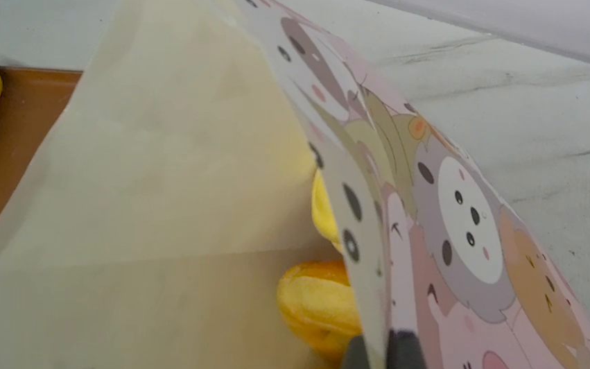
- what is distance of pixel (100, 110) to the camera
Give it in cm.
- approximately 17.2 centimeters
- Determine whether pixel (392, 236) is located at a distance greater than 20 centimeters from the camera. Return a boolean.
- false
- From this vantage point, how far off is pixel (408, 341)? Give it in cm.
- approximately 9.2 centimeters
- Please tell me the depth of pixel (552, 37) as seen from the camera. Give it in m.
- approximately 0.472 meters
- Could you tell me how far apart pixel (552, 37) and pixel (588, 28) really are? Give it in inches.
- approximately 1.6 inches
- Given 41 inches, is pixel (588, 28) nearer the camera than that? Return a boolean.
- true
